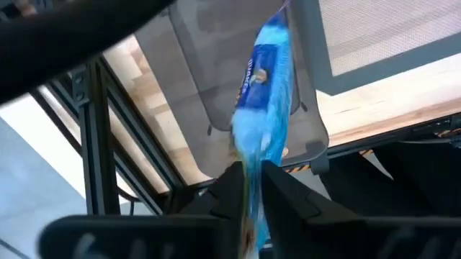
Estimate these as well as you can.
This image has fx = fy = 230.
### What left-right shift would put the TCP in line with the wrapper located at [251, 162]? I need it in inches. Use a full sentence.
To line the gripper up with the wrapper located at [251, 162], it needs to move 0.1 inches left.

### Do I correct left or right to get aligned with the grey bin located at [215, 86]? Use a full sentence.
In the photo, the grey bin located at [215, 86] is found to the left of the gripper.

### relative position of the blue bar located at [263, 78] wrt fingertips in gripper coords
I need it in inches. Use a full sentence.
From the current fingertip position, the blue bar located at [263, 78] is reached by moving 0.2 inches right, 1.6 inches up and 0.7 inches forward.

